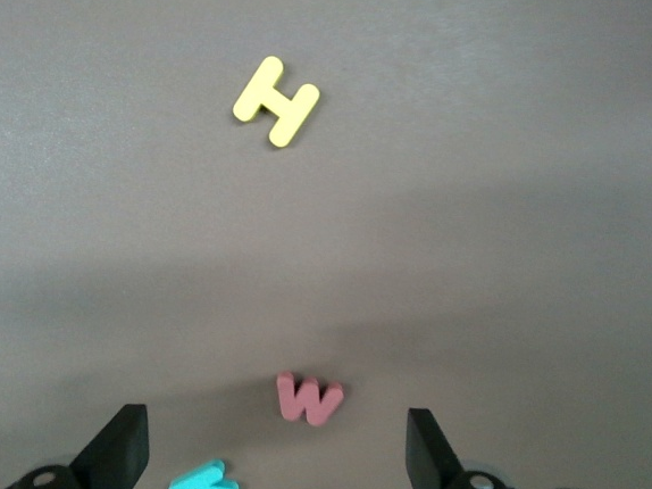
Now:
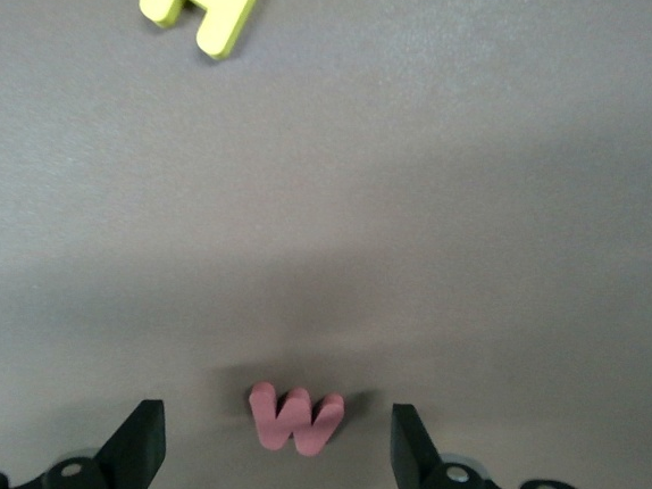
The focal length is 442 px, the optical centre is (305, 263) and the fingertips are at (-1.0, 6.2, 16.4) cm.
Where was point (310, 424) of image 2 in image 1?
[319, 403]
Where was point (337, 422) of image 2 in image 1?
[339, 402]
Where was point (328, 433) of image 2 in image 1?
[332, 410]
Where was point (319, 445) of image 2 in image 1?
[325, 418]
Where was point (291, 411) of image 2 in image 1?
[305, 393]
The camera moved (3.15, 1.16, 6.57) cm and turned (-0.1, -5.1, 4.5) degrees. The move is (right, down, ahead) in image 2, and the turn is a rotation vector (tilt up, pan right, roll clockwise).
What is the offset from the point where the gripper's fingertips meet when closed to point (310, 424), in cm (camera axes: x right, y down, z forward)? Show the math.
Same point in image 1: (319, 403)
Lens distortion: small
Without the rotation = (319, 403) rotated by (0.1, 5.1, -4.5) degrees = (370, 400)
Shift in x = 370 - 310 = 60 px
Pixels from centre = 370 - 305 = 65 px
Depth = (focal length * move right - pixels from centre * move ahead) / shift = (442 * 3.15 - 65 * 6.57) / 60 = (1392.3 - 427.05) / 60 = 965.25 / 60 = 16.1 cm
Right of the camera = (x - centre x) * depth / focal length = (310 - 305) * 16.1 / 442 = 0.2 cm
Down from the camera = (y - centre y) * depth / focal length = (424 - 263) * 16.1 / 442 = 5.9 cm
Offset = (right, down, depth) - fingertips = (0.2, 5.9, 16.1) - (-1.0, 6.2, 16.4) = (1.2, -0.3, -0.3) cm
Between the fingers? yes
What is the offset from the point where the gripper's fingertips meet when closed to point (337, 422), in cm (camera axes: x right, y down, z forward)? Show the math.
Same point in image 1: (339, 402)
Lens distortion: small
Without the rotation = (339, 402) rotated by (0.1, 5.1, -4.5) degrees = (390, 398)
Shift in x = 390 - 337 = 53 px
Pixels from centre = 390 - 305 = 85 px
Depth = (focal length * move right - pixels from centre * move ahead) / shift = (442 * 3.15 - 85 * 6.57) / 53 = (1392.3 - 558.45) / 53 = 833.85 / 53 = 15.7 cm
Right of the camera = (x - centre x) * depth / focal length = (337 - 305) * 15.7 / 442 = 1.1 cm
Down from the camera = (y - centre y) * depth / focal length = (422 - 263) * 15.7 / 442 = 5.6 cm
Offset = (right, down, depth) - fingertips = (1.1, 5.6, 15.7) - (-1.0, 6.2, 16.4) = (2.1, -0.6, -0.7) cm
Between the fingers? maybe
